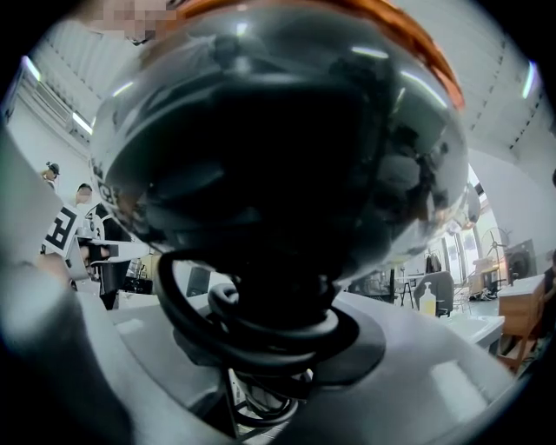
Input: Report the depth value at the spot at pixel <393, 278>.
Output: Approx. 36.5 inches
